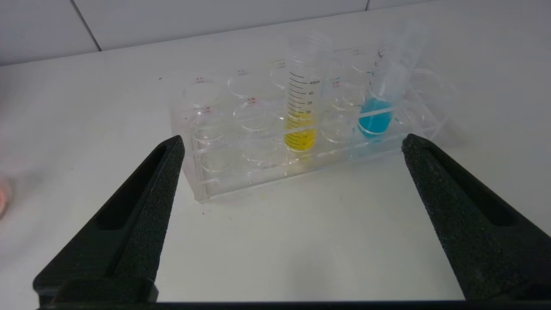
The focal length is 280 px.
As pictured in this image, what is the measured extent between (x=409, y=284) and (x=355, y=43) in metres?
0.318

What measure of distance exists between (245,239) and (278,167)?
0.077m

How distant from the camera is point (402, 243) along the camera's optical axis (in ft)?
0.777

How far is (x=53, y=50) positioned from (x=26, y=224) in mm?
243

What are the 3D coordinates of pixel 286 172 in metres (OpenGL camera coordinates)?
(0.013, -0.020, -0.274)

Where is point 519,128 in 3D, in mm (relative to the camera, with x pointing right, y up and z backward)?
(281, 28, -313)

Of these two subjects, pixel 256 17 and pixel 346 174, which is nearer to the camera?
pixel 346 174

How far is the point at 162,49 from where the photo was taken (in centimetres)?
38.2

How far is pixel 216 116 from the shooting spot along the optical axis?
0.315 metres

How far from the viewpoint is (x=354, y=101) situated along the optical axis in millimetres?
327

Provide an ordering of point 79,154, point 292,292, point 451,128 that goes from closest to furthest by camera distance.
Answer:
point 292,292, point 79,154, point 451,128

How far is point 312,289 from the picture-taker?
8.47 inches

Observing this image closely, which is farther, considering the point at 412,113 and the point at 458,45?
the point at 458,45

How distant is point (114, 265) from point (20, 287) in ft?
0.756

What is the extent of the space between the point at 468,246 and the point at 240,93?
29.3 centimetres

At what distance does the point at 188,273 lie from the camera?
0.721 ft

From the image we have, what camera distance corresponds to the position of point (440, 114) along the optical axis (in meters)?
0.322

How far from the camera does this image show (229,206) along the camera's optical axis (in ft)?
0.834

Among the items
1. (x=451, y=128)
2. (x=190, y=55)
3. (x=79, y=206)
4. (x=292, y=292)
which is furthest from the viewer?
(x=190, y=55)

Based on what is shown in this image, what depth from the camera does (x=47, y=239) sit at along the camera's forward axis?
234mm

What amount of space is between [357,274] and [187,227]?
0.484 feet

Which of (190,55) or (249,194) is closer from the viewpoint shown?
(249,194)

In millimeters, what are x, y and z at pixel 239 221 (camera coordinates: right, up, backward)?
(-29, -61, -246)
